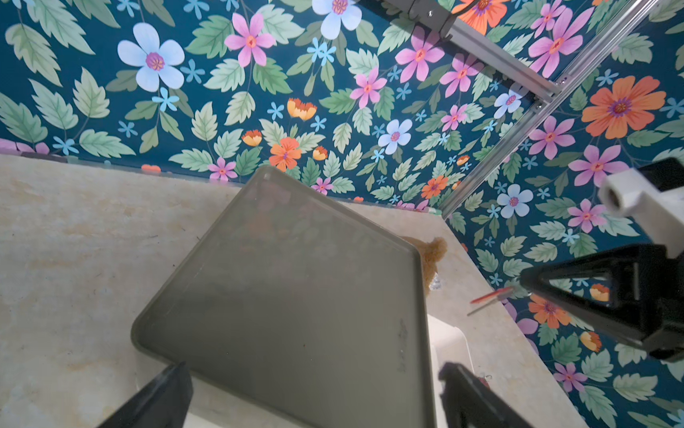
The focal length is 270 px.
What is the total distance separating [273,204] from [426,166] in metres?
0.62

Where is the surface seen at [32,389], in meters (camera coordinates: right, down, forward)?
(-0.307, 0.163, 0.232)

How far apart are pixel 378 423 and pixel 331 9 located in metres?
0.52

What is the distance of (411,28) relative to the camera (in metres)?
0.51

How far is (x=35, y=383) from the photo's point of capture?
0.23 meters

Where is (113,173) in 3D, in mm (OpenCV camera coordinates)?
(-402, -66, 437)

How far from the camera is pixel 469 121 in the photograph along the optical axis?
0.73 meters

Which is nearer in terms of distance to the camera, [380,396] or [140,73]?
[380,396]

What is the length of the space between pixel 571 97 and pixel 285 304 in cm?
86.6

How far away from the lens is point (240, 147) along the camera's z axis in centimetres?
54.4

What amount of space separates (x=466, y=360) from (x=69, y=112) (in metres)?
0.70

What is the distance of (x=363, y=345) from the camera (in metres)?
0.20

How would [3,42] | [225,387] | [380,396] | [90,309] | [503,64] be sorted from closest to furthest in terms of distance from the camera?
[225,387]
[380,396]
[90,309]
[3,42]
[503,64]

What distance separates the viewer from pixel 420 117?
2.171 feet

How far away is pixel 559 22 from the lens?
61.1cm

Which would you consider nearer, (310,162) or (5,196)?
(5,196)

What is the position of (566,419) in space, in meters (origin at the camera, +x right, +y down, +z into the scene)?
(0.457, 0.396, 0.570)

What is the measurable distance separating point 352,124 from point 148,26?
1.266ft

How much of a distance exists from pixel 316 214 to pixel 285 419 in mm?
170

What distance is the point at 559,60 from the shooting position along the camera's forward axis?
68.1 centimetres

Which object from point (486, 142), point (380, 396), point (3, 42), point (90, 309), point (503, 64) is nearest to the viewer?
point (380, 396)

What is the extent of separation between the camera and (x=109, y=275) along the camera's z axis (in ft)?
1.09

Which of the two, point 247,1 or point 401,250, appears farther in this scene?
point 247,1
